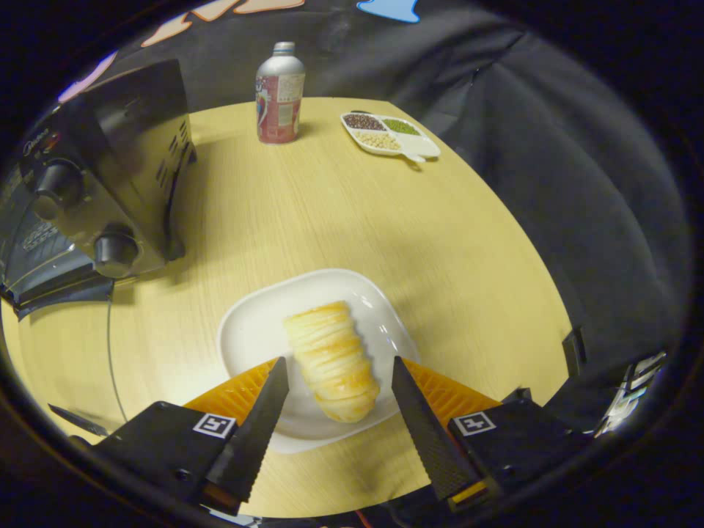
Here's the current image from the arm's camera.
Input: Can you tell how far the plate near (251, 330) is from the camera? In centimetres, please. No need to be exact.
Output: Around 17 centimetres
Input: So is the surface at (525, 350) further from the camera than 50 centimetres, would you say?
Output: No
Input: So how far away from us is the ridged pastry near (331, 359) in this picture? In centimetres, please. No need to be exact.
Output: Around 15 centimetres
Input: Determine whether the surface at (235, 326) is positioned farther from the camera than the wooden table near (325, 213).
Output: No
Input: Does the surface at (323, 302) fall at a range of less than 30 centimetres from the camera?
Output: Yes
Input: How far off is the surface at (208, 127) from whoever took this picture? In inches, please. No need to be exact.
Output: Around 12 inches
